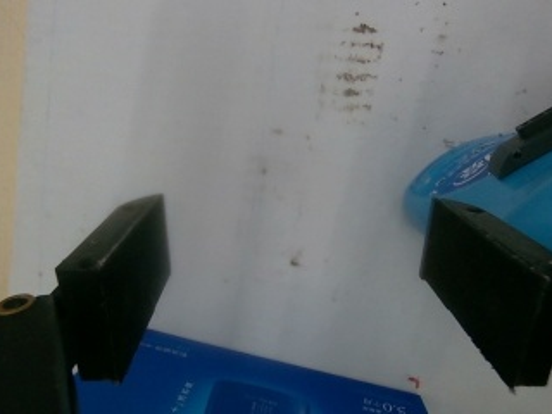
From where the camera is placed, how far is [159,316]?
1.017 feet

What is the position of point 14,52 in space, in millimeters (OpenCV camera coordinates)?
(-227, -135, 311)

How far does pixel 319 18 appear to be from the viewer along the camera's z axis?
0.271 m

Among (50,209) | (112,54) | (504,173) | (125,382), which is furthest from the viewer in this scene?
(50,209)

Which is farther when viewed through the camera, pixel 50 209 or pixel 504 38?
pixel 50 209

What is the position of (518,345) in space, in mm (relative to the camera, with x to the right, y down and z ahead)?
(46, 26, 72)

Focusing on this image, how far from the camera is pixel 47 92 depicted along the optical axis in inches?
11.59

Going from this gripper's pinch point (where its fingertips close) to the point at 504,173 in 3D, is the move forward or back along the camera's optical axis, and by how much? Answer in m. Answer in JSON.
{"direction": "forward", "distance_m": 0.060}

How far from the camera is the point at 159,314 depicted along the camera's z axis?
310 mm

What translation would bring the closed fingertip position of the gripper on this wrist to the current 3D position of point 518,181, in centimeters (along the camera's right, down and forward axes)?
(9.6, -1.7, 4.7)

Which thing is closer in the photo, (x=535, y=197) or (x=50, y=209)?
(x=535, y=197)

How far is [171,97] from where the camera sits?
0.287 metres

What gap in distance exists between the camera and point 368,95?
27.6 cm

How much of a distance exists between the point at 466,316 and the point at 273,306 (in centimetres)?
22.5

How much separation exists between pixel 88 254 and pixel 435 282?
8.4 cm

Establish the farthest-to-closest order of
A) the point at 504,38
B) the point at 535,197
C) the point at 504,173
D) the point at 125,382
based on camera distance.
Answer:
1. the point at 504,38
2. the point at 125,382
3. the point at 504,173
4. the point at 535,197

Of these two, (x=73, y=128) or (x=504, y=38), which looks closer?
(x=504, y=38)

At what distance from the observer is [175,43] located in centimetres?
28.2

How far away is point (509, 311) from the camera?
0.243 feet

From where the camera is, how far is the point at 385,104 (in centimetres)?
27.6

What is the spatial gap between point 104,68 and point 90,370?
0.909 ft

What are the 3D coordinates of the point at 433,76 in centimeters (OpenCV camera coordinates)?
(11.2, -9.3, 27.1)

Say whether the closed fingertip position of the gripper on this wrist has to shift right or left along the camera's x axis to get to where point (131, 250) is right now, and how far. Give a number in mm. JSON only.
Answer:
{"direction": "left", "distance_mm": 37}

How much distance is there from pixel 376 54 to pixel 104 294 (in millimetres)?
261

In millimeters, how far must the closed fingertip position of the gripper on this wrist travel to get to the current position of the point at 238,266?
194

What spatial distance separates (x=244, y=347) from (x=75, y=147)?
0.216 meters

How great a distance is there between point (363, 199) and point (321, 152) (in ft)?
0.154
